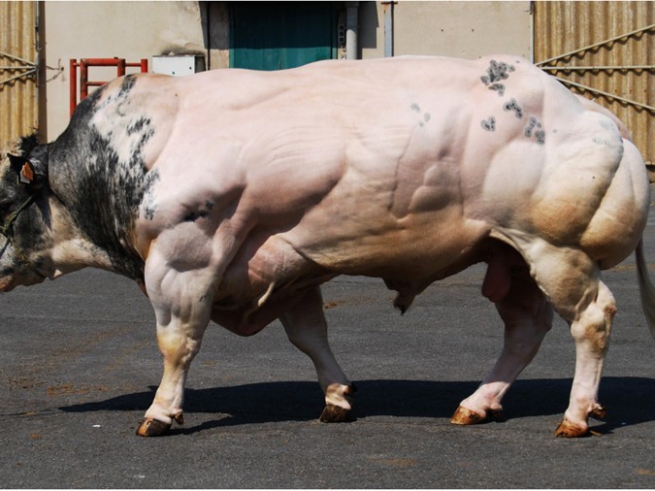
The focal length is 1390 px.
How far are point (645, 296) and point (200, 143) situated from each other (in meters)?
2.51

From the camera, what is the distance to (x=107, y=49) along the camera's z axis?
2554 centimetres

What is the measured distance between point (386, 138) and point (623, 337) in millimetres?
3619

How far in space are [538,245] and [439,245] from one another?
0.47 m

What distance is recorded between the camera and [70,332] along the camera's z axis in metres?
9.95

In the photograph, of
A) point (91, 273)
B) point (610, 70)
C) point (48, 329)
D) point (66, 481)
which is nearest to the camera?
point (66, 481)

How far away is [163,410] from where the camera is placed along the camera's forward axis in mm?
6827

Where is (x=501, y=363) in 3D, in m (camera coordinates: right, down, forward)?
(0.90, 0.61, 7.22)

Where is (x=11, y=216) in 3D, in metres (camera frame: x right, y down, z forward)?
(-1.68, -0.15, 7.39)

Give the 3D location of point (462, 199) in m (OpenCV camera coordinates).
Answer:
(0.63, -0.22, 6.54)

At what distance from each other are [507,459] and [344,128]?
67.1 inches

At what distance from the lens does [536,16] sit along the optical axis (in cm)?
2412

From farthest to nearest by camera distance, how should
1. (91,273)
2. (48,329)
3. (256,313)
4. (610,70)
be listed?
(610,70), (91,273), (48,329), (256,313)

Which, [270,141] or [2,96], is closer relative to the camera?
[270,141]

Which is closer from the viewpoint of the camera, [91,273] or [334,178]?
[334,178]

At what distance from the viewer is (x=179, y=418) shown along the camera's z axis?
22.5 feet

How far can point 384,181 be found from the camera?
6486mm

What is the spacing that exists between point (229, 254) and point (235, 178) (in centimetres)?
39

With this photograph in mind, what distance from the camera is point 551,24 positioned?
24.1 m

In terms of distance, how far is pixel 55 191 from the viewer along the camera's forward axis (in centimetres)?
728

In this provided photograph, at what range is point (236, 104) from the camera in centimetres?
683

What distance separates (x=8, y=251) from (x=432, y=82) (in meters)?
2.50

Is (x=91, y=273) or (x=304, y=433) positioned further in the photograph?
(x=91, y=273)
